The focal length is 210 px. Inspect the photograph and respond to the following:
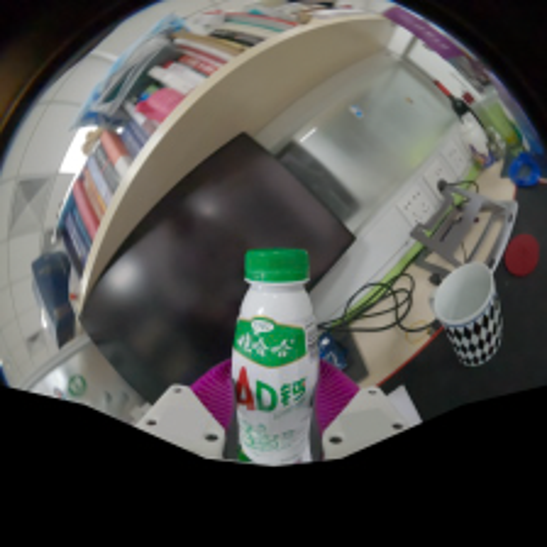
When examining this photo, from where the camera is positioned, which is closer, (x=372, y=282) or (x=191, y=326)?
(x=191, y=326)

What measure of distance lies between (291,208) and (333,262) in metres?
0.125

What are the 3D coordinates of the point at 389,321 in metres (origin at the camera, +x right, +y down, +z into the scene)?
(0.225, 0.096, 0.369)

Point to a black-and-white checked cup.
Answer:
(467, 311)

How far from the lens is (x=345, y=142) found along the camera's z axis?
0.414 m

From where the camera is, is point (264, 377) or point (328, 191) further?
point (328, 191)

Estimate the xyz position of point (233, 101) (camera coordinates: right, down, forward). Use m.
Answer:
(-0.068, -0.278, 0.256)

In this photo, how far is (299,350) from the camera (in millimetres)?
100

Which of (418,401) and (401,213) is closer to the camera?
(418,401)

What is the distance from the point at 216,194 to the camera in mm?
359

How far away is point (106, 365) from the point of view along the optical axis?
1.129 ft

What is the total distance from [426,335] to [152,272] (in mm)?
480

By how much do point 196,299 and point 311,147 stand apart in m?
0.406

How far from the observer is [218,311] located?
0.361 m

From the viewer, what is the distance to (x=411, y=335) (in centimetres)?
29.0

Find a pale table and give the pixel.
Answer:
[433, 313]

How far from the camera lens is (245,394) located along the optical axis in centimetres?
10.3

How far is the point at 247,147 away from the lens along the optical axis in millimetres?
366

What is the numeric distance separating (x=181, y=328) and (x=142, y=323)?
0.278 feet
